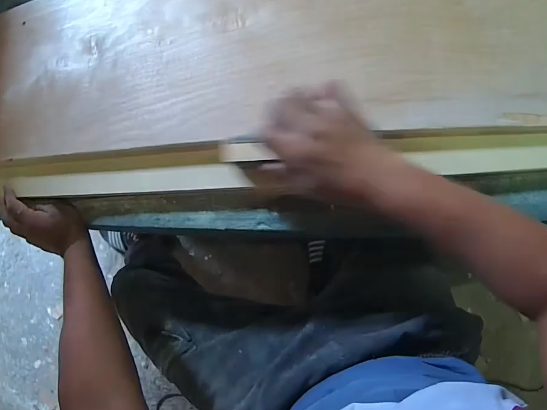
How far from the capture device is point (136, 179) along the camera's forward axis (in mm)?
434

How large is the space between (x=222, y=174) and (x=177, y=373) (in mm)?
339

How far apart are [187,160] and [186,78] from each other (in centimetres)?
10.5

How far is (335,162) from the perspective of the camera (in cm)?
35.7

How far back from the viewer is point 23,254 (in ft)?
3.954

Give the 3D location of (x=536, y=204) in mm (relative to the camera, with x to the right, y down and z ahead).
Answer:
(349, 7, 408)

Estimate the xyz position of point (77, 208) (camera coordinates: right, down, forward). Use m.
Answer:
(-0.274, 0.011, 0.471)

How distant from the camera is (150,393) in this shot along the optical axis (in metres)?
1.092

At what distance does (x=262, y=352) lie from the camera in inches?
20.25

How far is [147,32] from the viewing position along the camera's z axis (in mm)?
444

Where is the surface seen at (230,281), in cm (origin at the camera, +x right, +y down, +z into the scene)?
(-12.7, 22.7, 108.6)

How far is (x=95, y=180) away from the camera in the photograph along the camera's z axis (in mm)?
442

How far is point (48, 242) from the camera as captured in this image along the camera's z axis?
1.535ft

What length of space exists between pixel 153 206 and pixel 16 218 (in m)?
0.220

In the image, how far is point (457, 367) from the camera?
434 millimetres
